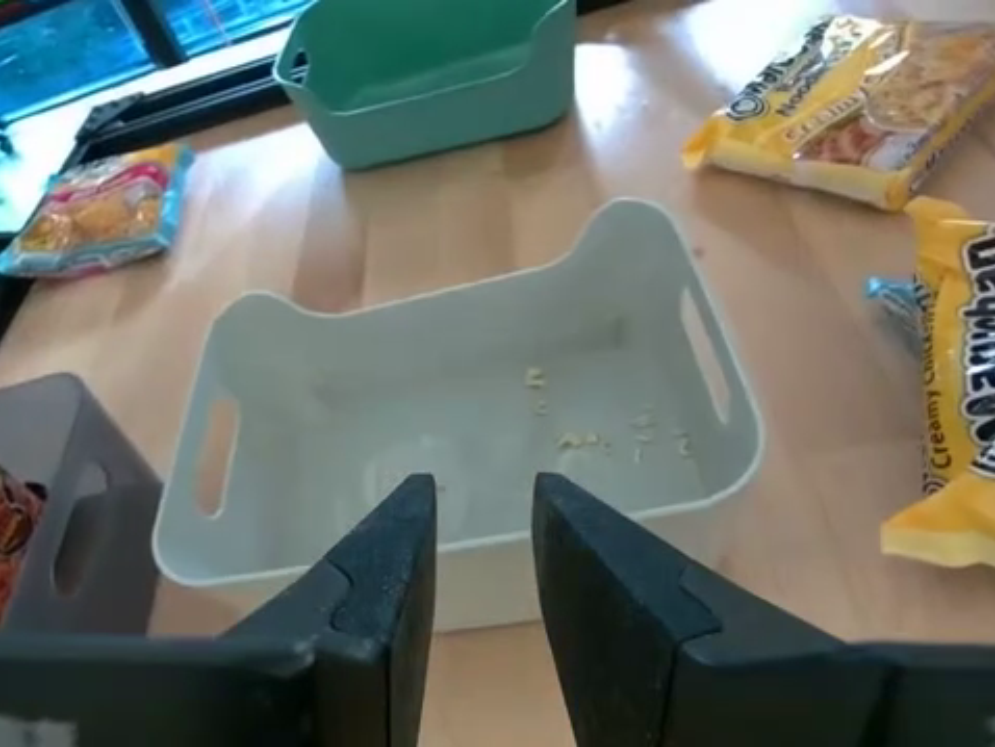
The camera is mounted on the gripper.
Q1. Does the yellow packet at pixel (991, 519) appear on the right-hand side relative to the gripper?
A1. Yes

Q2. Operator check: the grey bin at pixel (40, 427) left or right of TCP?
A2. I'd say left.

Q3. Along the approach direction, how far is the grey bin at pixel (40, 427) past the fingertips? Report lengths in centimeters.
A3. Roughly 20.1cm ahead of the tips.

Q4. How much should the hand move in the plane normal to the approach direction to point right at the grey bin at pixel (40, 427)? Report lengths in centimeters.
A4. Move the gripper 19.4cm left and 7.6cm down.

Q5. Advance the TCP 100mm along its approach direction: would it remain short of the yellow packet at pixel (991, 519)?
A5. No

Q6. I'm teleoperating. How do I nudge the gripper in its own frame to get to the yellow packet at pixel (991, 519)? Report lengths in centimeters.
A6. Go 15.8cm right, 4.9cm down and 7.4cm forward.

